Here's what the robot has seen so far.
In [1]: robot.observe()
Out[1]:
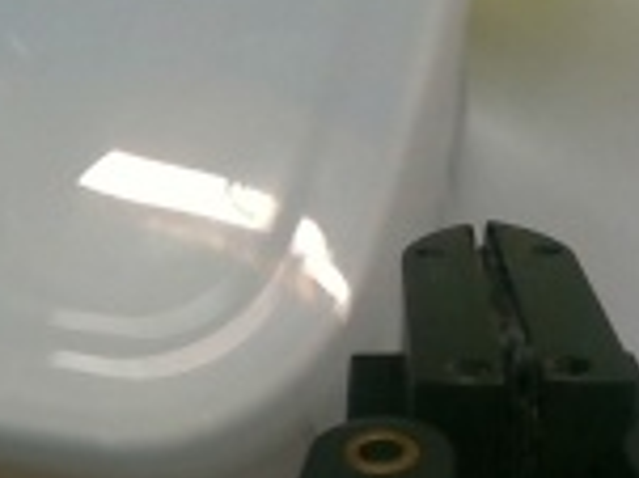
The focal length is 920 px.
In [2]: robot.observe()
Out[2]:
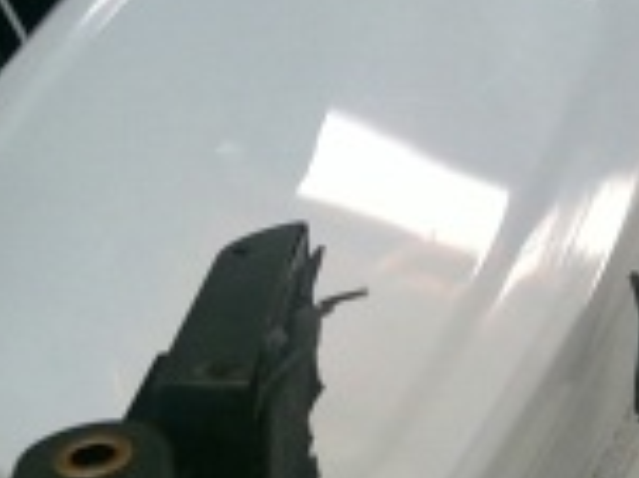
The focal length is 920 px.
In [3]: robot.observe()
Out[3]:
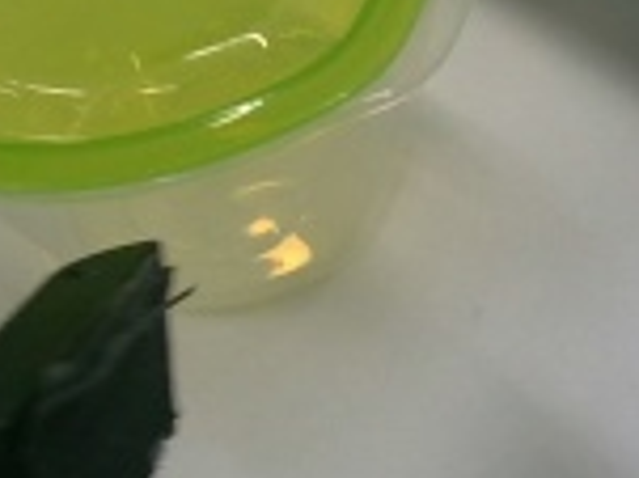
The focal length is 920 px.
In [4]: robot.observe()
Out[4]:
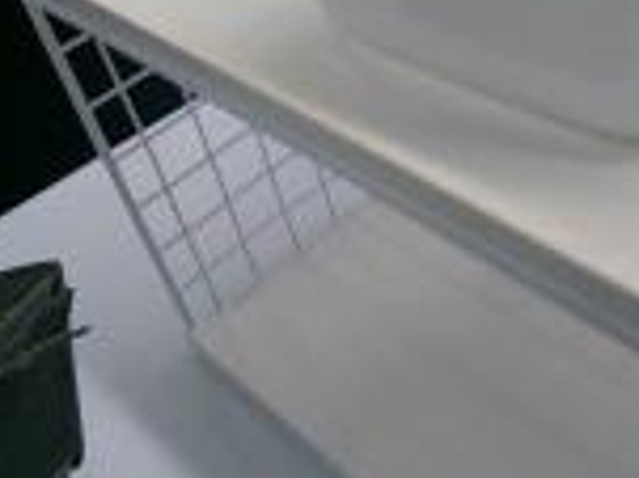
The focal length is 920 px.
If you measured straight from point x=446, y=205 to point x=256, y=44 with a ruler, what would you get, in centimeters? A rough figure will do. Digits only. 8
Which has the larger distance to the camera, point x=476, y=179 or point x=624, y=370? point x=624, y=370
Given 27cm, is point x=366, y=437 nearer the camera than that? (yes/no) No.
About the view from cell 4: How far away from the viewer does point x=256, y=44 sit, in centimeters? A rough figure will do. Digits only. 24
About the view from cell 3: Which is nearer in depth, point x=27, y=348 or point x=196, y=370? point x=27, y=348
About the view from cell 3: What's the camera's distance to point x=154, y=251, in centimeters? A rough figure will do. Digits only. 11
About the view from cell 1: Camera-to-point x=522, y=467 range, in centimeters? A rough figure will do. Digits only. 8
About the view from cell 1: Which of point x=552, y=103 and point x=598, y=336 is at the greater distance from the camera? point x=552, y=103
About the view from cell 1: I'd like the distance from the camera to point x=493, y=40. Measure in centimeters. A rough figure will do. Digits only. 21
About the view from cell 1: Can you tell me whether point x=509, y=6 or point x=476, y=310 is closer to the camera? point x=476, y=310
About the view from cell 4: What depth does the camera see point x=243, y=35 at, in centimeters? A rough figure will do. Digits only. 24
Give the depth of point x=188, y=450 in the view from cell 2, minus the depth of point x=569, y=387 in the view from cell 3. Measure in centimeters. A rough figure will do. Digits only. -8
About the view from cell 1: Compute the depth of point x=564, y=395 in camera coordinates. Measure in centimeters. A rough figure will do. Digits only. 8
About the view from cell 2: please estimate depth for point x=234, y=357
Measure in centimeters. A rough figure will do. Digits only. 8
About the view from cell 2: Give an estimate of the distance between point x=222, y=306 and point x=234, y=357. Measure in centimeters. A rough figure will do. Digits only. 1
